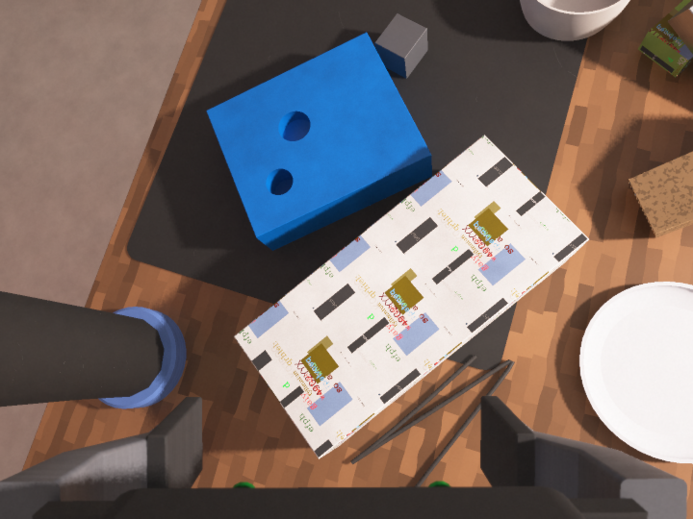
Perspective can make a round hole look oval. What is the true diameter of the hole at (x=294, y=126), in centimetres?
2.9 centimetres
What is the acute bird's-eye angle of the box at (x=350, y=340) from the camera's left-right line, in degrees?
38°
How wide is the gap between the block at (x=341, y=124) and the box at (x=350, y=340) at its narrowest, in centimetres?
2.4 centimetres
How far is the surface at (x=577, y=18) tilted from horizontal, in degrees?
90°
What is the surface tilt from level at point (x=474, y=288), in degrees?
0°
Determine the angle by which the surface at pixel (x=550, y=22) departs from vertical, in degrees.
7°
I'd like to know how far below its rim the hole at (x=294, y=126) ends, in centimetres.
1.5 centimetres
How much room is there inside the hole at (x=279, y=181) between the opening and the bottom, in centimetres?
2.5 centimetres
